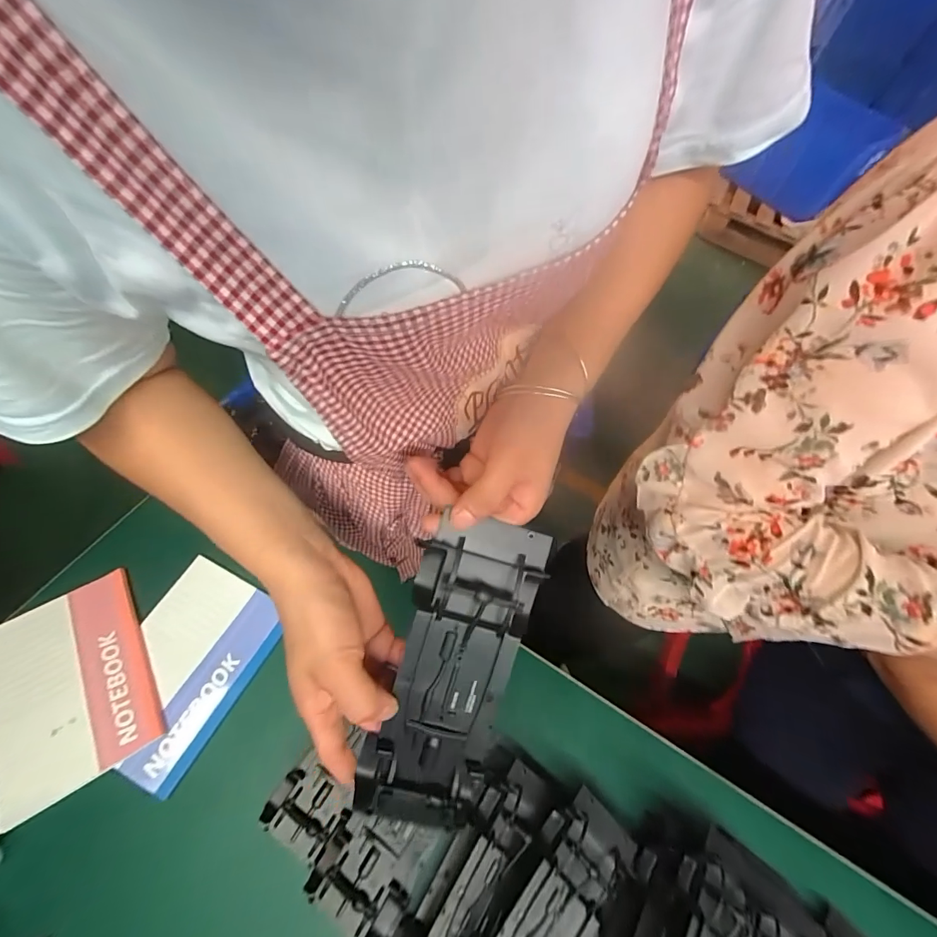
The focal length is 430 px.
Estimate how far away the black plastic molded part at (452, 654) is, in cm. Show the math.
Opposite edges: (491, 520), (408, 822)
Physical size: about 19.6 cm
Size in the image = sqrt((491 - 408)^2 + (822 - 520)^2) = 313 px
Depth = focal length * physical size / size in the image = 430 * 19.6 / 313 = 26.9 cm
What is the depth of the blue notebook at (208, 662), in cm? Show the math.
Opposite edges: (246, 582), (116, 771)
Physical size: about 24.7 cm
Size in the image = sqrt((246 - 116)^2 + (771 - 582)^2) = 229 px
Depth = focal length * physical size / size in the image = 430 * 24.7 / 229 = 46.4 cm
